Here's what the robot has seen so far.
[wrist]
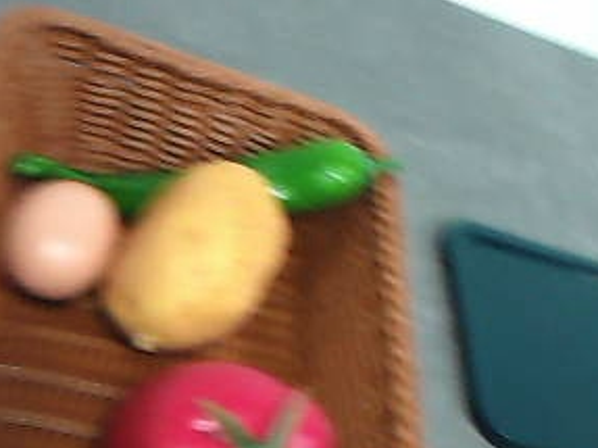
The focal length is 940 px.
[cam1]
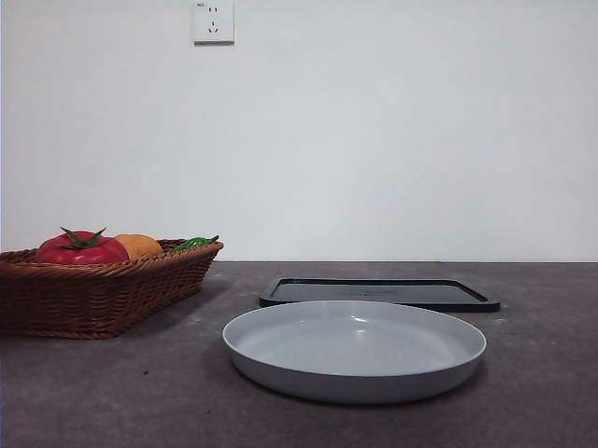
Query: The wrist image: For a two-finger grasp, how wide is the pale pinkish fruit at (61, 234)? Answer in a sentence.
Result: The real width of the pale pinkish fruit at (61, 234) is roughly 4.1 cm.
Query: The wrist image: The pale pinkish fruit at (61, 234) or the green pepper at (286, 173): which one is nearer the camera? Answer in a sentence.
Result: In the depth comparison of the pale pinkish fruit at (61, 234) and the green pepper at (286, 173), the closer one is the pale pinkish fruit.
